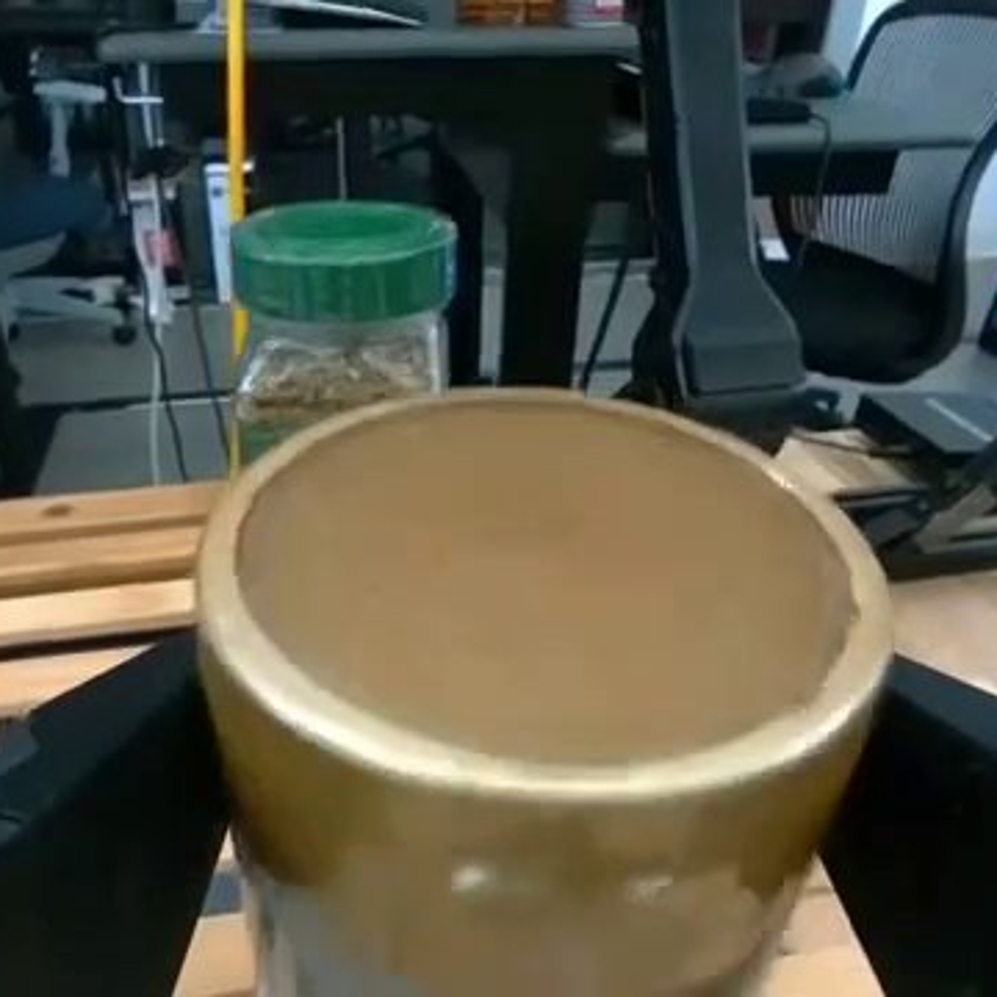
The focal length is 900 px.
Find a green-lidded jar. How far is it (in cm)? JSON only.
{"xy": [342, 261], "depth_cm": 17.1}
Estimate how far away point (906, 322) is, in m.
1.625
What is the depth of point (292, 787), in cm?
6.7
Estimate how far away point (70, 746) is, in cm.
7.1
